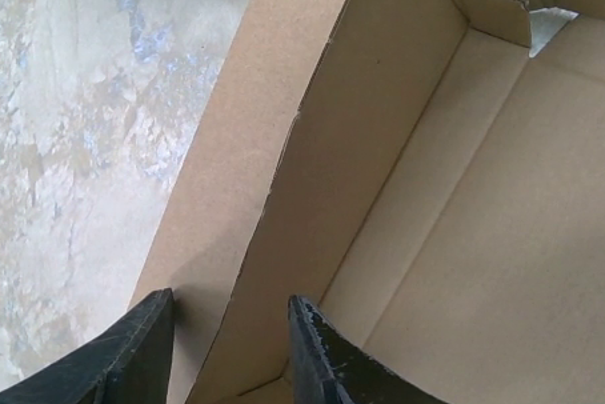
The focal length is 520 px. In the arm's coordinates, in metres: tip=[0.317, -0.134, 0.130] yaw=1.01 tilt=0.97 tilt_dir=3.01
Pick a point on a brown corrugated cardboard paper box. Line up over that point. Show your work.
Brown corrugated cardboard paper box: pixel (469, 196)
Where the gripper would land: (231, 303)
Gap right in the image ≈ 0.046 m
Gap up in the image ≈ 0.035 m
Image right, in the arm's axes = (cos(yaw), sin(yaw)) = (cos(1.01), sin(1.01)) = (0.532, 0.847)
Image up, in the arm's axes = (-sin(yaw), cos(yaw)) = (-0.847, 0.532)
Move = gap right × image right + gap up × image up = 0.046 × (0.532, 0.847) + 0.035 × (-0.847, 0.532) = (-0.005, 0.058) m
Target = tip + move = (0.317, -0.134) + (-0.005, 0.058) = (0.312, -0.076) m
Length of the move = √((-0.005)² + 0.058²) = 0.058 m
Lined up already (within 0.02 m)? 0.058 ≥ 0.02, so no
